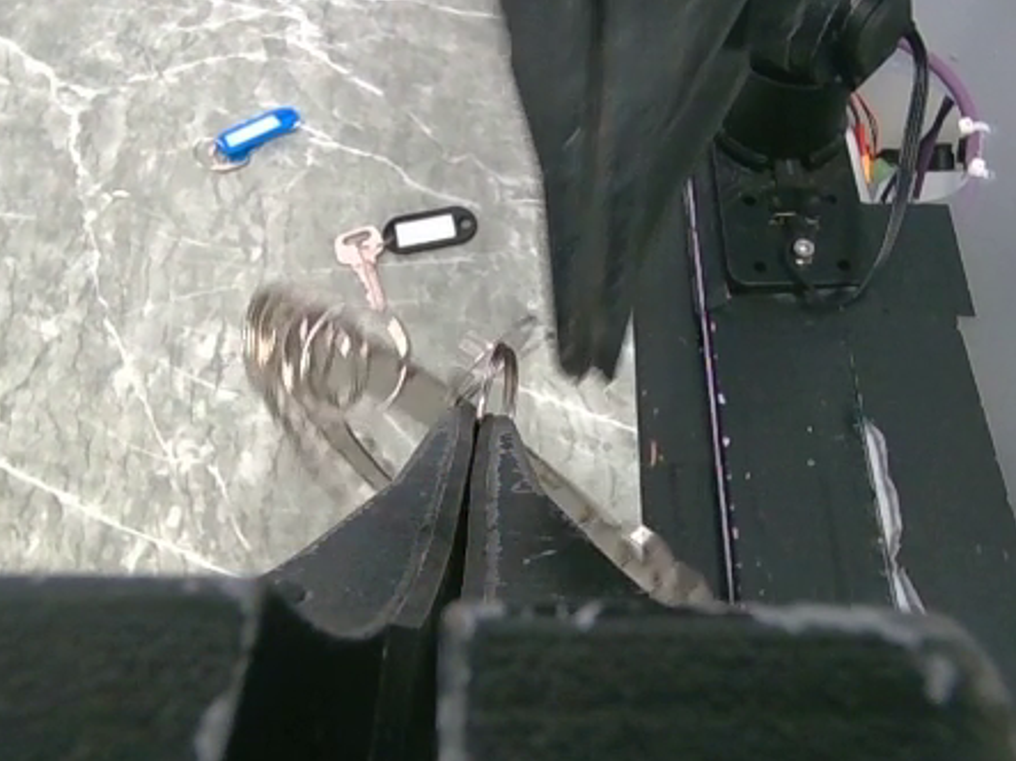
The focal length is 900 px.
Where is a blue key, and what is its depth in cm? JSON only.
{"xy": [248, 136], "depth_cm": 50.2}
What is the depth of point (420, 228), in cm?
46.5
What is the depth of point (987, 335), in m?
0.411
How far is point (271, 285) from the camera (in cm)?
45.8
